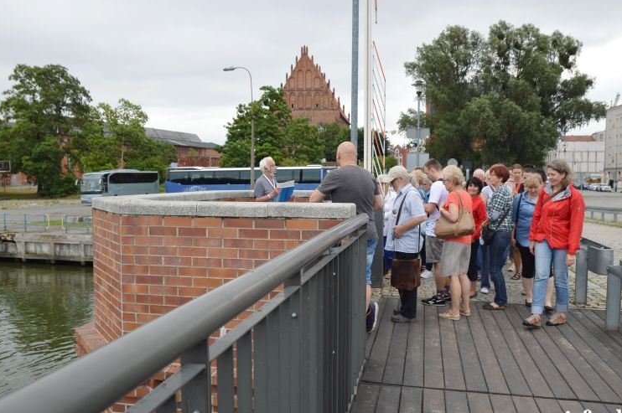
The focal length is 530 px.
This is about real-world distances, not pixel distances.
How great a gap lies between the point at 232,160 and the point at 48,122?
81.0 feet

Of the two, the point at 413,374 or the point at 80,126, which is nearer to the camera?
the point at 413,374

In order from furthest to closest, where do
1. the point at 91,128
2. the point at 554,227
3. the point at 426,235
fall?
the point at 91,128, the point at 426,235, the point at 554,227

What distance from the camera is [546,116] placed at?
36.2 meters

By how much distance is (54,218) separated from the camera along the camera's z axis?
34960 millimetres

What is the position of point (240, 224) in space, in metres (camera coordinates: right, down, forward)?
(-0.57, 0.14, 4.26)

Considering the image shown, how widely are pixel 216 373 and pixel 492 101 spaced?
3591cm

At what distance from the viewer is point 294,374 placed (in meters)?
1.85

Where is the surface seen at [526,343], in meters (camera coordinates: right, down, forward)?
(1.99, 1.26, 4.83)

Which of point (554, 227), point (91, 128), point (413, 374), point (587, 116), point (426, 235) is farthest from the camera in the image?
point (91, 128)

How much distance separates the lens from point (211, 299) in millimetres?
1126

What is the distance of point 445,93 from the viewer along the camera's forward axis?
120 ft

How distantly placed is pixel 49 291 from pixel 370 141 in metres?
18.7

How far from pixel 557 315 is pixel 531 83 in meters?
34.2

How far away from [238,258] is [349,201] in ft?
3.68

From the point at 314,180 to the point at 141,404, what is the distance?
35.9m

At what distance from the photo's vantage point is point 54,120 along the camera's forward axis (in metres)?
58.5

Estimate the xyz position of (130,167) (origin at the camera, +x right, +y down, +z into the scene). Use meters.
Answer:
(-18.85, -4.03, 55.48)

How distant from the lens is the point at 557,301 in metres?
5.36

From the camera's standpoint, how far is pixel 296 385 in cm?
188

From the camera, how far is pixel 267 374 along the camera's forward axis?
1.57m

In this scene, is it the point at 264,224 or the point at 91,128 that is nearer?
the point at 264,224

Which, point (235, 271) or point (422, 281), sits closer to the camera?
point (235, 271)
